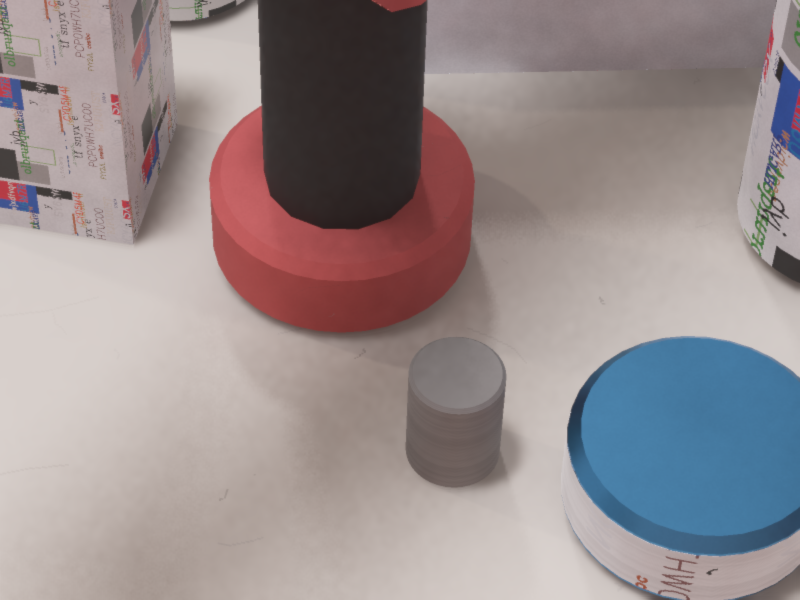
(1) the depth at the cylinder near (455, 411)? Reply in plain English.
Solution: 720 millimeters from the camera.
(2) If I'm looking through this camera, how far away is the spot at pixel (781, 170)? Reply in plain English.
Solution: Estimated at 775 millimeters.
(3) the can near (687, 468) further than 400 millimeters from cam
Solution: yes
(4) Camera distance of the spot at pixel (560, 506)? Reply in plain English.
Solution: Looks like 748 millimeters.
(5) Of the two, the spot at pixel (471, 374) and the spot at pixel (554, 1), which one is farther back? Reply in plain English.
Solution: The spot at pixel (554, 1).
